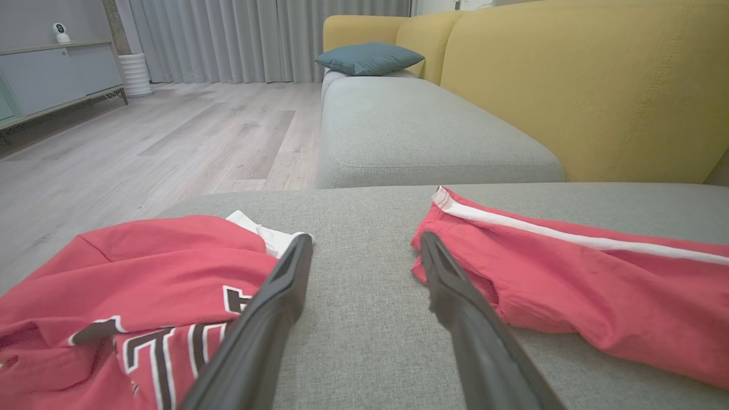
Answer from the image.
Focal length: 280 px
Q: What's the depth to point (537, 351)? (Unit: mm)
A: 193
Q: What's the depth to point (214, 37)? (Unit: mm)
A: 3018
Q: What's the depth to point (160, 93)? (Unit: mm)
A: 2713
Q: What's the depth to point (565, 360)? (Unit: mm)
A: 188
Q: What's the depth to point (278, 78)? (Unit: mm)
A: 3342
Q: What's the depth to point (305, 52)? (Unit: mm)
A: 3233
